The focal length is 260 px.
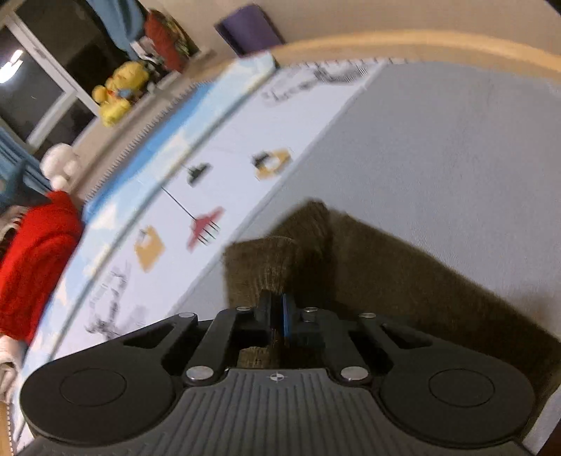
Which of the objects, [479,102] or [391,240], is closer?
[391,240]

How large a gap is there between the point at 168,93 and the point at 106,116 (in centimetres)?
34.5

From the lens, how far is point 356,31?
741 mm

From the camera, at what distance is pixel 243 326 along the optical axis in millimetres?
91

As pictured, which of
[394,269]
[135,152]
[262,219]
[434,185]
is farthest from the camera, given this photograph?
[135,152]

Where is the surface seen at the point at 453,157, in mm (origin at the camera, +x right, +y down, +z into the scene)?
(177, -79, 215)

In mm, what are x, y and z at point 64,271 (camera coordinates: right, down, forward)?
(-759, 125, 695)

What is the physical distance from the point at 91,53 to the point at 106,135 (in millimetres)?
1067

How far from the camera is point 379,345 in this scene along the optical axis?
0.069 meters

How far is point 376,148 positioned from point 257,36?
1054 millimetres

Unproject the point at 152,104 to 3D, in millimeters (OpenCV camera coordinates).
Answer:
(-641, -667, 1105)

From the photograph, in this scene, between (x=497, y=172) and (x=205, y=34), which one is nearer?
(x=497, y=172)

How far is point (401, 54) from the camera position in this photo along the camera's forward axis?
1.148 feet

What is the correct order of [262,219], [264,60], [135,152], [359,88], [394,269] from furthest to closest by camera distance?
[135,152]
[264,60]
[359,88]
[262,219]
[394,269]

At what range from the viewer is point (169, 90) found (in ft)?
3.671

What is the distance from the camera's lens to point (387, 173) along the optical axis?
252 mm

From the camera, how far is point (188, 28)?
0.980 metres

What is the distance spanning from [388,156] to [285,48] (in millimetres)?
538

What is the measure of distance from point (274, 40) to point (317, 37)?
8.46 inches

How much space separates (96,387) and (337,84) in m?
0.504

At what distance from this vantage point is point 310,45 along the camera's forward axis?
50.8cm

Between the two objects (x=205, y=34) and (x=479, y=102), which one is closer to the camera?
(x=479, y=102)

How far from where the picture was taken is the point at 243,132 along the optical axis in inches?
19.21
